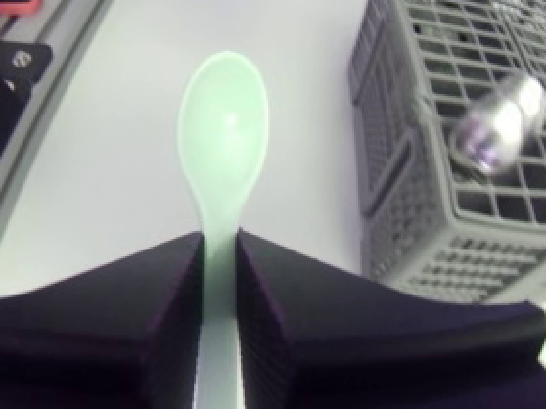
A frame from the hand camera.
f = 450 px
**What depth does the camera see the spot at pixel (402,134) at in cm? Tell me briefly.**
Approximately 22.9 cm.

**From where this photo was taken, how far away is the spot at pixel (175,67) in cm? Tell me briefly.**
34.3 cm from the camera.

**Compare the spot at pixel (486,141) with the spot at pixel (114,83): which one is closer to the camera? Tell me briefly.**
Should be the spot at pixel (486,141).

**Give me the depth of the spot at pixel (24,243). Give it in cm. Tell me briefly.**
About 25.3 cm.

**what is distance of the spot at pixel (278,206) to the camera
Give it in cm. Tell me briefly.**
Maybe 29.3 cm.

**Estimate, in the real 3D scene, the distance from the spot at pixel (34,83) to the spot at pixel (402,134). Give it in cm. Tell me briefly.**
Around 23.9 cm.

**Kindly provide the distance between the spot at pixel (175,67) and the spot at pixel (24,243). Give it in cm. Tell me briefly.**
About 18.5 cm, straight-line.

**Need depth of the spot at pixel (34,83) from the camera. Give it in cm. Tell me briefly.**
Approximately 26.4 cm.

